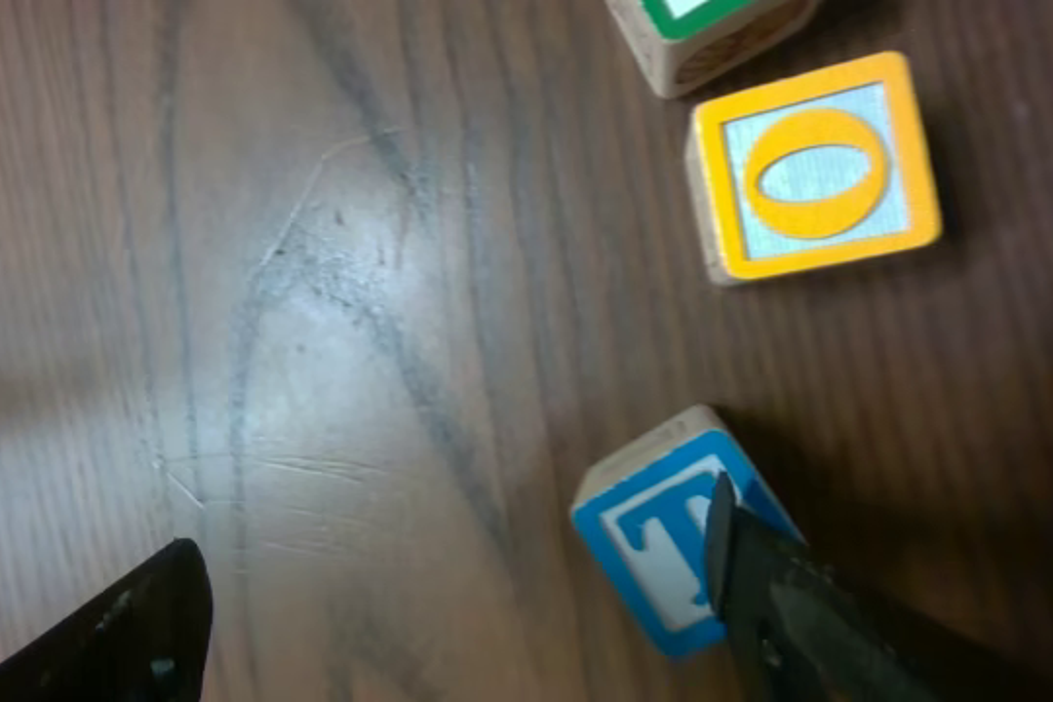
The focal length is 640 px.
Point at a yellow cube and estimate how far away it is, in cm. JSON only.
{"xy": [812, 186], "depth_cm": 9.6}
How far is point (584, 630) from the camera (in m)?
0.140
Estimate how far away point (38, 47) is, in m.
0.185
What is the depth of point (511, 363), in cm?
14.3
